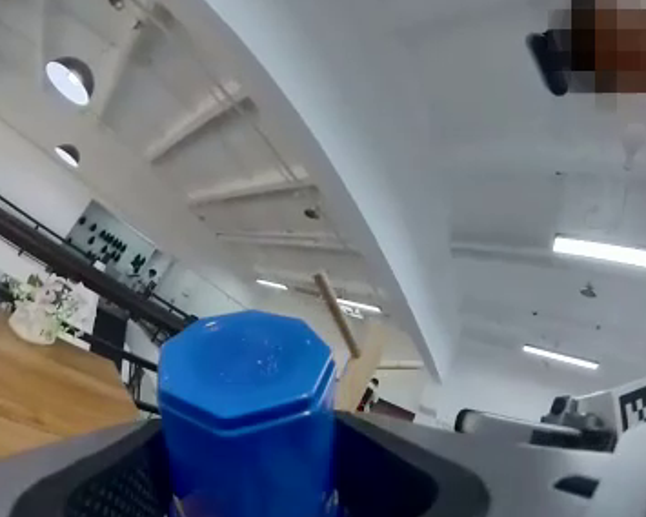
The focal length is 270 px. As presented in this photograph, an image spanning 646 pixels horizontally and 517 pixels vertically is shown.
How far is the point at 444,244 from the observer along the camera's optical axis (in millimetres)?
3615

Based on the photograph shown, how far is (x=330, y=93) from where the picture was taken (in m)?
1.60

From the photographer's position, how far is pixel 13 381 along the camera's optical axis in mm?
250

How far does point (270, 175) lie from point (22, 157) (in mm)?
5877

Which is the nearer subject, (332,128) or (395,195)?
(332,128)

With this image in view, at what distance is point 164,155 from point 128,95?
1722 millimetres

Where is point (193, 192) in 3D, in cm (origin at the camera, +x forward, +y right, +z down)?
(644.9, -322.7, -176.9)

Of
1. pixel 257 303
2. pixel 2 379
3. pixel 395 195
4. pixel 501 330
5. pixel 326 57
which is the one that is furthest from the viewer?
pixel 257 303

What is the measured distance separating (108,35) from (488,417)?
5.28m

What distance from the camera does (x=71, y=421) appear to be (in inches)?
11.49

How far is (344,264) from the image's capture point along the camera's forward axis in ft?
19.47

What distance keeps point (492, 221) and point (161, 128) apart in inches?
229.66

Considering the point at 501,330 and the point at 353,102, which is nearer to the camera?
the point at 353,102

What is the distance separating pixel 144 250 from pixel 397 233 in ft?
24.25

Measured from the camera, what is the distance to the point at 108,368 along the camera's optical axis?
0.60 m

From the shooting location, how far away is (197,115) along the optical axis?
13.335 ft

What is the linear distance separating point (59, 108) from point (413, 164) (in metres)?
7.28

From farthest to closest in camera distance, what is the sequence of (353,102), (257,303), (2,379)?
(257,303), (353,102), (2,379)

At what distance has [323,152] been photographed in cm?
157.4

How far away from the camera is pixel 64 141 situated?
432.5 cm

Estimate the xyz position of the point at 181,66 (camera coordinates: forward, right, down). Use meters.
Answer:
(3.233, -1.885, -2.877)

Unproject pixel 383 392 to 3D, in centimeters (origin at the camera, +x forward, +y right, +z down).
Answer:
(579.6, 141.0, 287.9)

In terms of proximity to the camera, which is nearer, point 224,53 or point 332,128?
point 224,53
